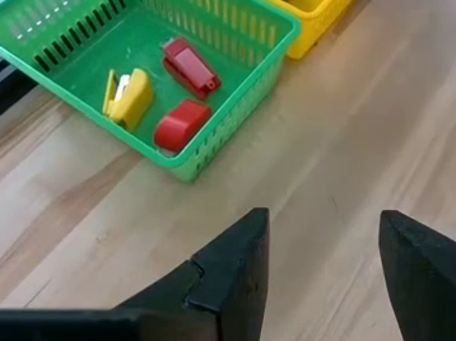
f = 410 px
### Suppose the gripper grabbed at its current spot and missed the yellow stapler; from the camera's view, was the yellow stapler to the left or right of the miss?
left

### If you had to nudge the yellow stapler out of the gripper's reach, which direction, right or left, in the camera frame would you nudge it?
left

